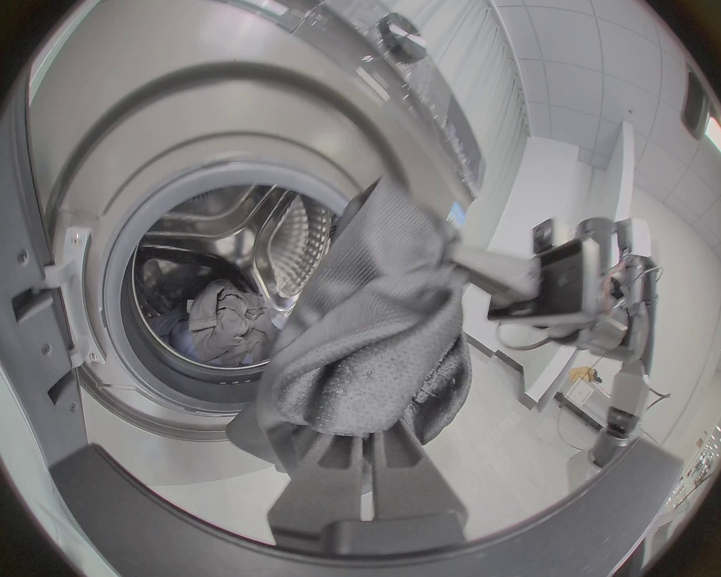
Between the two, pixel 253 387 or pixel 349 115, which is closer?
pixel 349 115

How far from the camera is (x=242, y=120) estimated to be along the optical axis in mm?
108

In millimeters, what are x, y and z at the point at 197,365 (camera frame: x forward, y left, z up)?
(237, 249, -118)

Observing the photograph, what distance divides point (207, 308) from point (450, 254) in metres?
0.37

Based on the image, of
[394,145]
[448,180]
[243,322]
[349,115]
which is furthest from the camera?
[243,322]

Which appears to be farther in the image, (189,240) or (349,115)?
(189,240)

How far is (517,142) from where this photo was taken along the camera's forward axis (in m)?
1.48

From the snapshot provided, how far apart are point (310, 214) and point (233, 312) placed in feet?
0.98

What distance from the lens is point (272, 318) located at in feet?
1.69

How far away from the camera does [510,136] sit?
1.33 m

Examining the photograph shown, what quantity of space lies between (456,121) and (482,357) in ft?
7.42

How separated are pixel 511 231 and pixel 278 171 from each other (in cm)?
253.7

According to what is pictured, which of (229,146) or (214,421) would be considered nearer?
(229,146)

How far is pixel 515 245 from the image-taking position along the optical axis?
6.029 feet

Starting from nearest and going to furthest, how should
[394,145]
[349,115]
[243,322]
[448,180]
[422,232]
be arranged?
[422,232], [349,115], [394,145], [448,180], [243,322]

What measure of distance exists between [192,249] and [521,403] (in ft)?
7.27

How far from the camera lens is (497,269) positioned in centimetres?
11.6

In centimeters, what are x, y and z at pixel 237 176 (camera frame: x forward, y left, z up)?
(12.4, 9.4, 8.5)

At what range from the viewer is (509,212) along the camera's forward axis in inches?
73.32

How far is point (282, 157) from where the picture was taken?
141 millimetres

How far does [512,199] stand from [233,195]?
2660 mm

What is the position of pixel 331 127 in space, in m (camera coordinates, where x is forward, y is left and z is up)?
(0.149, 0.027, 0.146)

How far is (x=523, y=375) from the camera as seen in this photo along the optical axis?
1.61 metres
